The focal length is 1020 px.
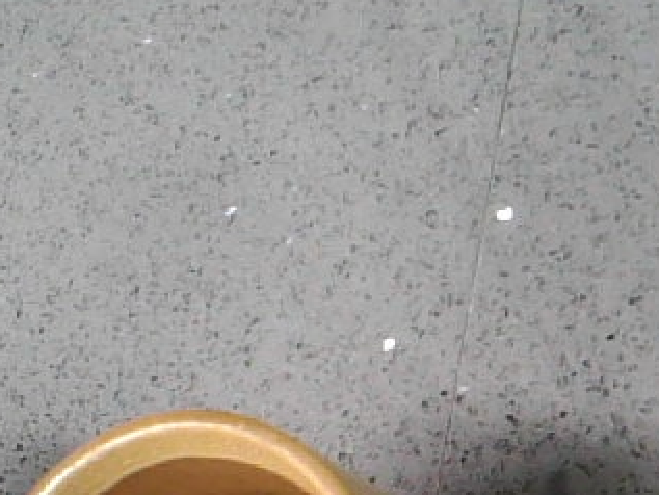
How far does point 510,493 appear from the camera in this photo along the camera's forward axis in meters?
0.286

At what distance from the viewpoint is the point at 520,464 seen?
0.288 m

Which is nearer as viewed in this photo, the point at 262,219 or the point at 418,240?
the point at 418,240

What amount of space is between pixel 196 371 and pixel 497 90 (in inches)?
5.46

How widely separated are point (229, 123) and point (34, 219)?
89mm

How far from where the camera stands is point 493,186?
33.0 centimetres

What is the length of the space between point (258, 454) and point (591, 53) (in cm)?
21.0

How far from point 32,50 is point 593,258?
0.267 metres

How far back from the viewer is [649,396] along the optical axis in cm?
28.1

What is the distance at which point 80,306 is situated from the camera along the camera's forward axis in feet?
1.250

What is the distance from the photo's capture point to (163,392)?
34.9cm

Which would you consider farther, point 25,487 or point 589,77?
point 25,487

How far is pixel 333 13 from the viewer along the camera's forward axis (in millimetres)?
390

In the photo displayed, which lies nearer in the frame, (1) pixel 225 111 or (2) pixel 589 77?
(2) pixel 589 77

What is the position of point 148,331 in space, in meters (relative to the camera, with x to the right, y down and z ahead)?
(-0.064, 0.030, 0.363)

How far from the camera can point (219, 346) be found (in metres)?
0.348

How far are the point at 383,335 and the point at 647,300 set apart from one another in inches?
3.20

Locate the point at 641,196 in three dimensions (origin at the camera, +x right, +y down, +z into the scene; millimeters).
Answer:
(94, -15, 308)

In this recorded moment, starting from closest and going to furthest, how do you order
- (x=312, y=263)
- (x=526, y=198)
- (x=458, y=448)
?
(x=458, y=448) < (x=526, y=198) < (x=312, y=263)

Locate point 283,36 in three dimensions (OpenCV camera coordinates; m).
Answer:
(-0.017, -0.079, 0.395)

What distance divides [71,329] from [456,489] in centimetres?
16.2

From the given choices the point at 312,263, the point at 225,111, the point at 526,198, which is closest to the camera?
the point at 526,198

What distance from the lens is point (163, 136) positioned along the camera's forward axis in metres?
0.399
